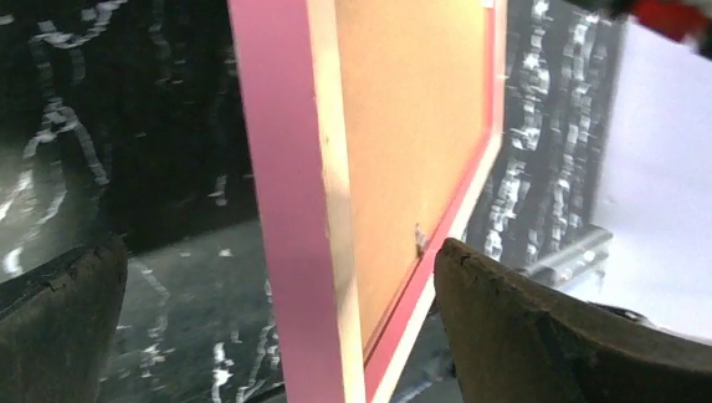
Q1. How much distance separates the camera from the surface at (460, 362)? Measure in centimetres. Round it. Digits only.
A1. 13

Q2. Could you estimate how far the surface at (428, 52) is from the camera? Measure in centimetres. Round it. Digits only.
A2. 26

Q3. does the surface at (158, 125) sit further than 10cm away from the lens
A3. yes

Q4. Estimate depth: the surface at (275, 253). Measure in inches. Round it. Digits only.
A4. 5

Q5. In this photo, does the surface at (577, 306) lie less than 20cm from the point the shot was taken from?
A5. yes

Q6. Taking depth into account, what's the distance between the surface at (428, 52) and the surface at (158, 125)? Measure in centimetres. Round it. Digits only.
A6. 13

